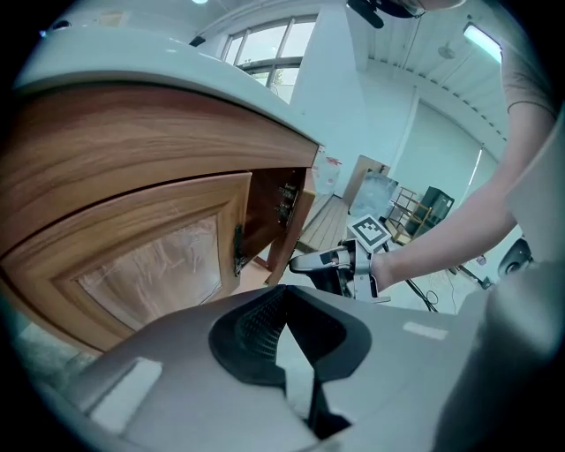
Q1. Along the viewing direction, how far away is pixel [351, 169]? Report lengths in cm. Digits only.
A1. 219

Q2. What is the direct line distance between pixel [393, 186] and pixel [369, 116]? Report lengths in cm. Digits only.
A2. 134

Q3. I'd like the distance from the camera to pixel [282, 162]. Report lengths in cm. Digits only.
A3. 24

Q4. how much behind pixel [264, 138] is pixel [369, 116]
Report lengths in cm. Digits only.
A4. 151

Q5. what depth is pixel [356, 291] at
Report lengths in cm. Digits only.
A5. 19

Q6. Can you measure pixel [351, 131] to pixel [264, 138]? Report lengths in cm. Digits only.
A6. 263

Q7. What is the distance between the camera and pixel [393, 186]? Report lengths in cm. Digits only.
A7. 154

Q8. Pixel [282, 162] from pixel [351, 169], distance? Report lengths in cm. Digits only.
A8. 247

